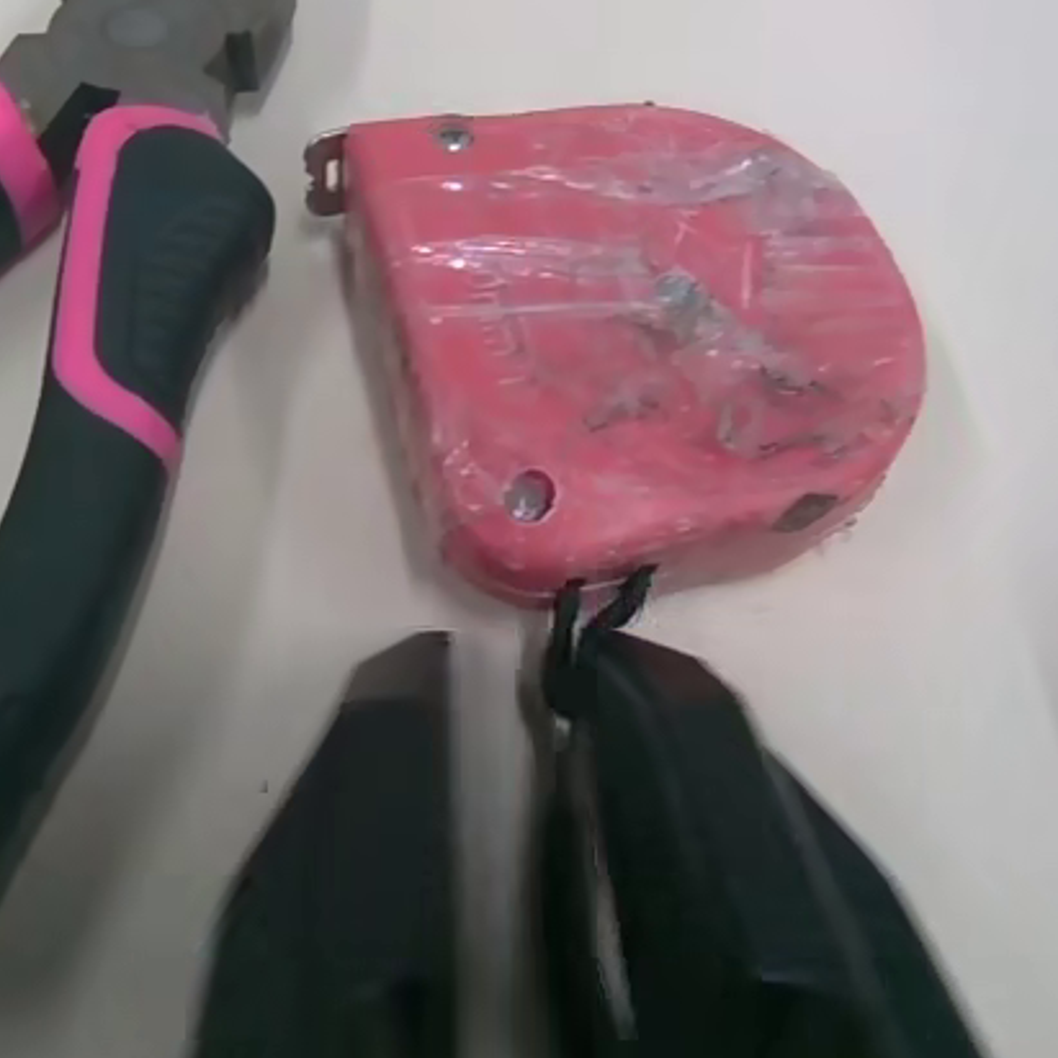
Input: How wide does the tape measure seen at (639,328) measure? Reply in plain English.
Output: Side to side, the width of the tape measure seen at (639,328) is about 5.6 cm.
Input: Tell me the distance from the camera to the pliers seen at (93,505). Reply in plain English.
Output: The pliers seen at (93,505) are at a depth of 9.2 cm.
